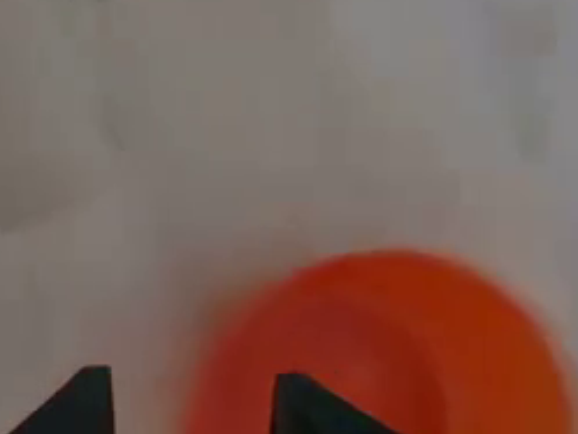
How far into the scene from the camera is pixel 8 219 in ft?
0.742

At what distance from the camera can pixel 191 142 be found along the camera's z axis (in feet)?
0.810

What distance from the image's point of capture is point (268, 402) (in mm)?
253

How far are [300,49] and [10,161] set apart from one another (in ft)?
0.333

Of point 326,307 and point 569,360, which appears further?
point 569,360

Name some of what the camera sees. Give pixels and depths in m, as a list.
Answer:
- small round orange plastic bowl (391, 353): 0.266 m

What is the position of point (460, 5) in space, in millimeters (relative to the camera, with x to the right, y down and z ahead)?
(55, -70, 279)

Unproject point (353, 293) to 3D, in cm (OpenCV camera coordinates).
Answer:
(2.1, 2.6, 26.4)

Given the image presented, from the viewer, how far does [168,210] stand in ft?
0.801

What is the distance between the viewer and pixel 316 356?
0.259 metres

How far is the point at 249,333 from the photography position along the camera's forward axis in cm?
25.2

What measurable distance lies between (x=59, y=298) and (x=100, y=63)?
0.247ft

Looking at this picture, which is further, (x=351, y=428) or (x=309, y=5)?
(x=309, y=5)

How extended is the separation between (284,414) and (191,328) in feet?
0.498

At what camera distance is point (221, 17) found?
251 mm

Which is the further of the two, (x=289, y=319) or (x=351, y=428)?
(x=289, y=319)

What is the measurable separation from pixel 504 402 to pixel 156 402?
0.387ft

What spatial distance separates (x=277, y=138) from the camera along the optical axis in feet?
0.843
